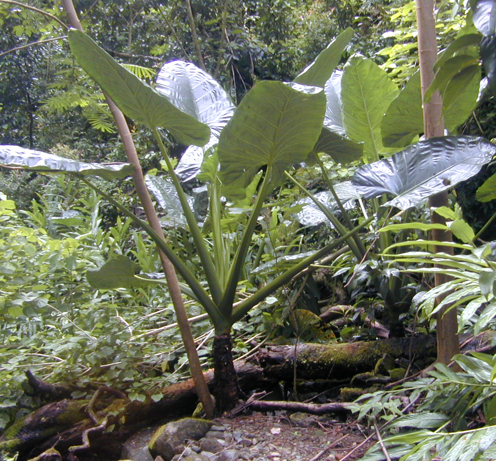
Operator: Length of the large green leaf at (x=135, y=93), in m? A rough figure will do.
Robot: 1.3 m
